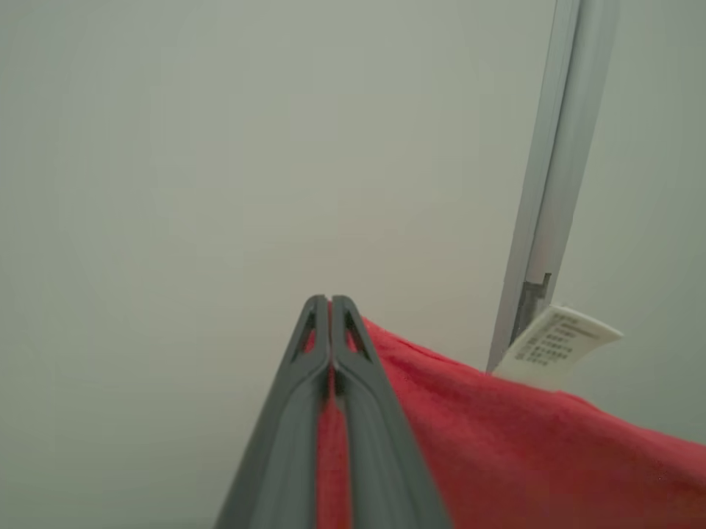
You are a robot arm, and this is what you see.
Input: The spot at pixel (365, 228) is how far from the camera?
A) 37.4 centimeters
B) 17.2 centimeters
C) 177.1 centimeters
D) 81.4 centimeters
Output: A
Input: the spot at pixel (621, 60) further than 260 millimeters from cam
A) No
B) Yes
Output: B
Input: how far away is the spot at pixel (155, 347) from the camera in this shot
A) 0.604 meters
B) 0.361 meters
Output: B
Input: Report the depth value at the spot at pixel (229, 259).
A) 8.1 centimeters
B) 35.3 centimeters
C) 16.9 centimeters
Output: B
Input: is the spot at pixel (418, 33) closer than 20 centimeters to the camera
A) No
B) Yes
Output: A
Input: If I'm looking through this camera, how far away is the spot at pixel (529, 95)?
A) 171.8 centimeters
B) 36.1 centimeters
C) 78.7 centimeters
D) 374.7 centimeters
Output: B
